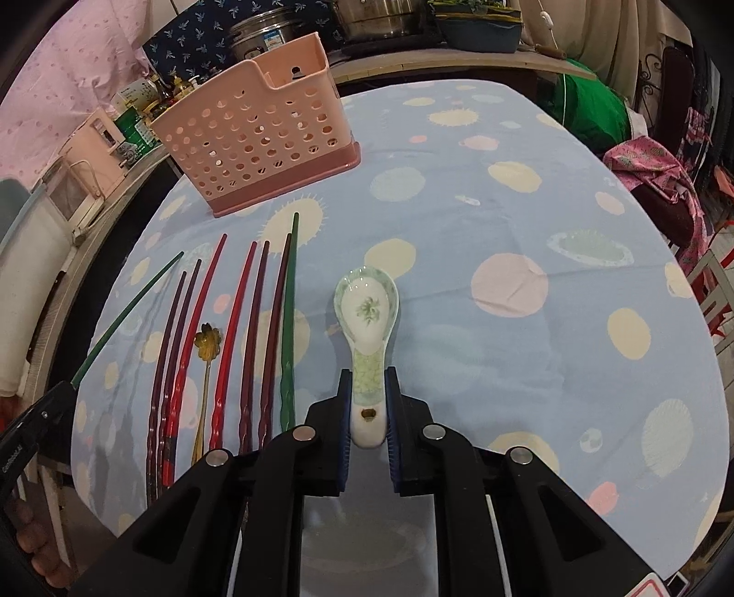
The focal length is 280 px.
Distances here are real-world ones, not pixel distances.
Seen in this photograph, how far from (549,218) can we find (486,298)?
0.294 ft

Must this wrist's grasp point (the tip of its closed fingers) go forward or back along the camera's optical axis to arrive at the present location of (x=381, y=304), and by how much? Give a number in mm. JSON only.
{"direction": "forward", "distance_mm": 29}

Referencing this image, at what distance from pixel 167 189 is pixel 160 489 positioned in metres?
0.72

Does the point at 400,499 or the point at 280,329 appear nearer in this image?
the point at 400,499

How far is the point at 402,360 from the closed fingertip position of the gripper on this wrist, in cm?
2.7

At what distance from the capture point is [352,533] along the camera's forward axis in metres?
0.11

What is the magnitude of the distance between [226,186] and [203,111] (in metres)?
0.09

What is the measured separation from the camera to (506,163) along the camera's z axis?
0.21 metres

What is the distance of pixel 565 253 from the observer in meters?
0.15

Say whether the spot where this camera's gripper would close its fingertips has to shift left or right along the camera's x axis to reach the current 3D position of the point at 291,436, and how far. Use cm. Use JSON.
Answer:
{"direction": "left", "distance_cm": 2.3}

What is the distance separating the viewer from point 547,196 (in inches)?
7.10

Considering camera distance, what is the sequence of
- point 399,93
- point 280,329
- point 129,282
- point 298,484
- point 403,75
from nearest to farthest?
point 298,484 < point 280,329 < point 129,282 < point 399,93 < point 403,75

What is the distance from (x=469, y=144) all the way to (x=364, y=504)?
304 mm

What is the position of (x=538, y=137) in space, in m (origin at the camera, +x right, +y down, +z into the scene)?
(0.185, -0.186, 0.227)

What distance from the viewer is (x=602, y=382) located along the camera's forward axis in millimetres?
110

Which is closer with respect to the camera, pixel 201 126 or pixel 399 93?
pixel 201 126

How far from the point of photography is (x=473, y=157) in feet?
0.73

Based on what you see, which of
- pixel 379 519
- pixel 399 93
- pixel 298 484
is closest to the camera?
pixel 298 484

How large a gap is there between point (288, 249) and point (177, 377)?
137 millimetres

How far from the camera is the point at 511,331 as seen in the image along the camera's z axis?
0.457 feet

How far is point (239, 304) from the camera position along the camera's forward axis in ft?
0.66

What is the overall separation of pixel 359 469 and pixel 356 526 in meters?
0.03

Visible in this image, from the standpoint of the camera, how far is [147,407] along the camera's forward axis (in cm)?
17.9

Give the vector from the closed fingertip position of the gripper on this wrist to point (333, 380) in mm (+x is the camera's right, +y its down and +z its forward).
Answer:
(-21, 3, 24)

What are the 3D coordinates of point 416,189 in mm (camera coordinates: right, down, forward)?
(38, -97, 215)

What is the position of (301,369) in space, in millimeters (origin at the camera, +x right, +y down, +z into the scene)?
(-40, 36, 162)

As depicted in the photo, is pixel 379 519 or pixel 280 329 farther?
pixel 280 329
